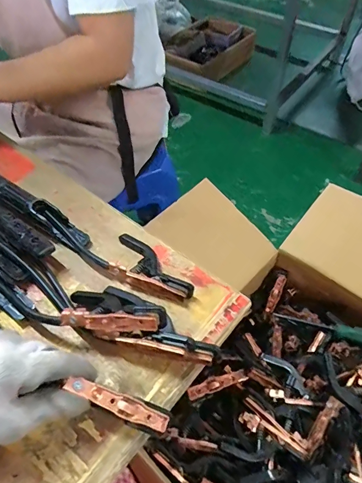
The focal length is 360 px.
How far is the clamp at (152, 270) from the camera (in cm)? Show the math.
Endpoints: (118, 236), (189, 299)
Actual span ≈ 11.2 cm
Span in the image = √((189 - 118)² + (299 - 236)²) = 95 px
Distance from the camera = focal length · actual span / span in the image = 360 · 11.2 / 95 = 42.4 cm
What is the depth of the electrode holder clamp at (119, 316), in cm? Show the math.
Endpoints: (71, 300), (166, 325)
Actual span ≈ 9.7 cm
Span in the image = √((166 - 71)² + (325 - 300)²) = 98 px
Distance from the camera = focal length · actual span / span in the image = 360 · 9.7 / 98 = 35.6 cm
